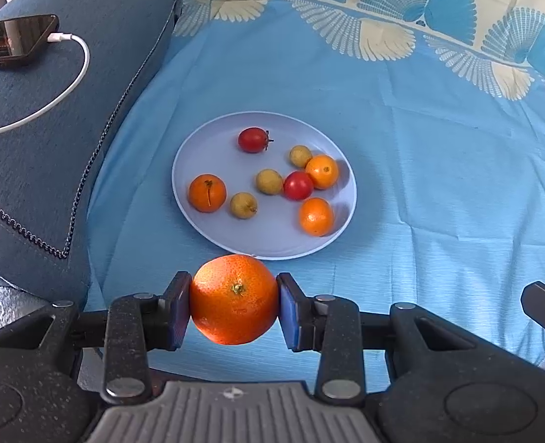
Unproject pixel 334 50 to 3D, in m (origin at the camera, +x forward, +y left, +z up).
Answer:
(0.541, -0.104, 0.273)

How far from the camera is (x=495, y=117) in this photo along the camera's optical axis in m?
0.528

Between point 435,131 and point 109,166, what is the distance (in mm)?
438

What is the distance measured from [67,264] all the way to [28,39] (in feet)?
0.656

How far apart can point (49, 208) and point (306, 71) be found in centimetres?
40.0

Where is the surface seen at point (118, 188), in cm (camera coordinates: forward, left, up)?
(36.4, 16.3, 3.4)

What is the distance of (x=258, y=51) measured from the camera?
511 mm

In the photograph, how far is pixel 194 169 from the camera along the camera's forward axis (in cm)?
37.9

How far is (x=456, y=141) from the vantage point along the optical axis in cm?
48.3

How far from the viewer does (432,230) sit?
39.4 cm

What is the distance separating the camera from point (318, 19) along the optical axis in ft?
1.830

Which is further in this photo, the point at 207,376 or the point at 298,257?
the point at 298,257

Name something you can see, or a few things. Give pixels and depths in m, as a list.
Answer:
- blue sofa armrest [15, 138]: 0.220 m
- patterned sheet [443, 158]: 0.461 m
- pale blue plate [275, 239]: 0.356 m

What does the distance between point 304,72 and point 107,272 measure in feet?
1.254

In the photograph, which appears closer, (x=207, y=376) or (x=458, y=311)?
(x=207, y=376)

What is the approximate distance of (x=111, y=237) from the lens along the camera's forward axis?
0.336 meters

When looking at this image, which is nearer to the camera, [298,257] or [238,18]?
[298,257]

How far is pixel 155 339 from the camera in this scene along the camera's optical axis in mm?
95
